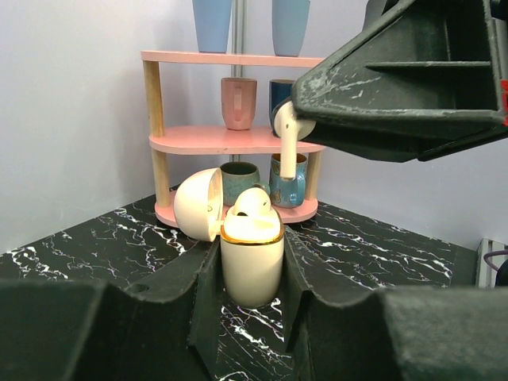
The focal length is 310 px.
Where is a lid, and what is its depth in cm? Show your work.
Location: (197, 205)
Opposite edges: (196, 173), (200, 240)
Span in pixels = √((200 − 196)² + (240 − 173)²) = 67 px
True span ≈ 2.3 cm
Depth = focal length × true span / span in pixels = 310 × 2.3 / 67 = 10.6 cm
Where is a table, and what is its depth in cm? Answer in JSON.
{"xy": [80, 247], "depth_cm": 61.3}
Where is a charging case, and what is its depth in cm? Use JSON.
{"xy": [252, 266], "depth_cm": 10.0}
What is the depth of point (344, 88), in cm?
11.4
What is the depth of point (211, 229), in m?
0.104
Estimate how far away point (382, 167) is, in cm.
78.7
